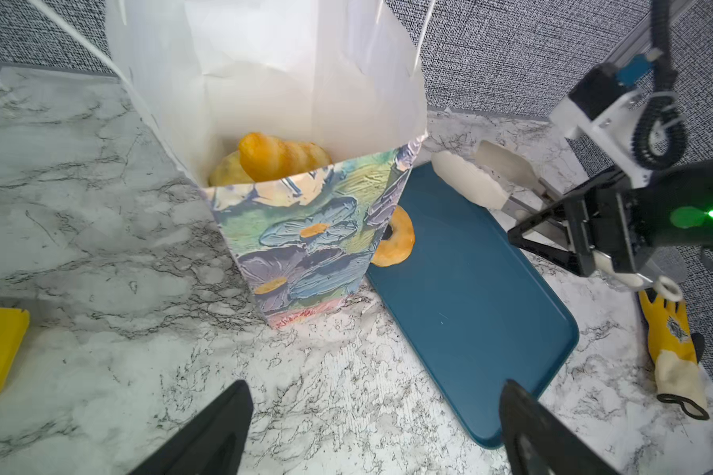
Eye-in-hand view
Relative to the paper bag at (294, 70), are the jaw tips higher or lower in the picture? The jaw tips are lower in the picture.
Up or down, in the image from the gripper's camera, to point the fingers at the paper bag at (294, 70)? As shown by the wrist cam, the gripper reaches the paper bag in aim by moving up.
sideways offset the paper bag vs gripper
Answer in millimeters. Measured sideways from the fingers, the position of the paper bag is 80 mm to the left.
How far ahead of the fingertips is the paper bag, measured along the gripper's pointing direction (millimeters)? Measured along the approach axis, the fingertips are short of the paper bag by 270 mm.
